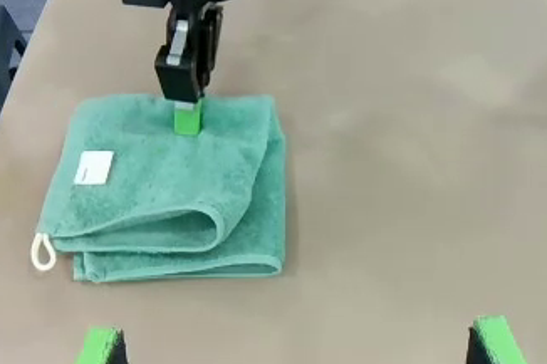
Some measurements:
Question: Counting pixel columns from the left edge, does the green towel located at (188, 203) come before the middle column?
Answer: yes

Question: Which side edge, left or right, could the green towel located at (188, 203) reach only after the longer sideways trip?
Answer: right

